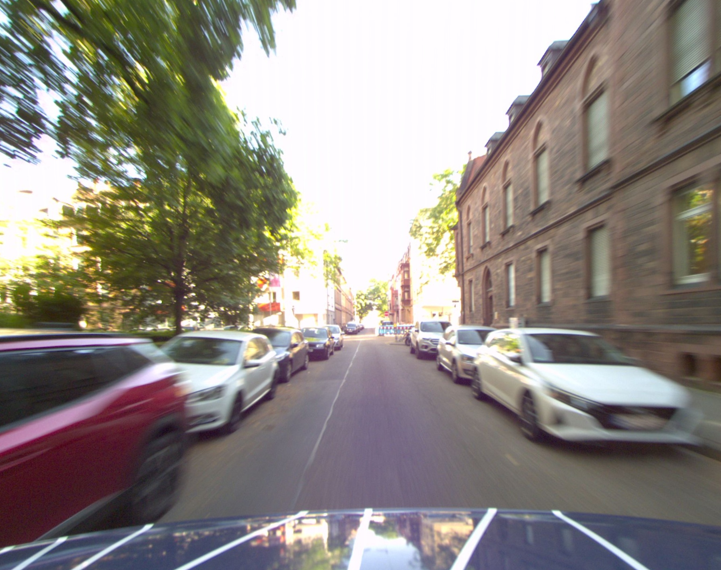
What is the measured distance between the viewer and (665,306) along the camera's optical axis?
7407mm

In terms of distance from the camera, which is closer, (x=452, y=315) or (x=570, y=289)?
(x=570, y=289)

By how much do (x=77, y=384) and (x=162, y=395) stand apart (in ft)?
2.66

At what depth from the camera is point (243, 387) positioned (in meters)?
5.74

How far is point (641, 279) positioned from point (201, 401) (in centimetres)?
922

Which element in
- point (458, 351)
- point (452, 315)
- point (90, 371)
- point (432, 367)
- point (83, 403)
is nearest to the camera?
point (83, 403)

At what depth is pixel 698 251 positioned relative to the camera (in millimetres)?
7475

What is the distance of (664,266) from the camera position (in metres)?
7.53

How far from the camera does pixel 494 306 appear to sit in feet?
61.4

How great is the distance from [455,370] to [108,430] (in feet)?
24.9

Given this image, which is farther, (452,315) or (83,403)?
(452,315)

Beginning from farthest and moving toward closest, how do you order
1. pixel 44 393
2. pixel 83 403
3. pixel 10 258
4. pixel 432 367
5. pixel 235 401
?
1. pixel 10 258
2. pixel 432 367
3. pixel 235 401
4. pixel 83 403
5. pixel 44 393

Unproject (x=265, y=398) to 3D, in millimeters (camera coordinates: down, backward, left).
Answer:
(2285, -7173, 1882)

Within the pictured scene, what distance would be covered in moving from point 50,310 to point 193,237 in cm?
592

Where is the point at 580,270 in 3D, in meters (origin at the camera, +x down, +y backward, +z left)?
(-0.39, -10.94, -6.64)

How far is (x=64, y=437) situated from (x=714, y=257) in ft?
30.3

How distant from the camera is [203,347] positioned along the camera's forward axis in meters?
6.30

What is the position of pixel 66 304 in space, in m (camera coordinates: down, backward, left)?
(0.83, -14.66, 11.48)

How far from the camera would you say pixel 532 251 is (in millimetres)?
14292

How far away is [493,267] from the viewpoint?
18890 millimetres

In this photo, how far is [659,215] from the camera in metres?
7.72

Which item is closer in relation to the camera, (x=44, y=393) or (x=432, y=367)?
(x=44, y=393)

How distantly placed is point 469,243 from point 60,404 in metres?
23.7
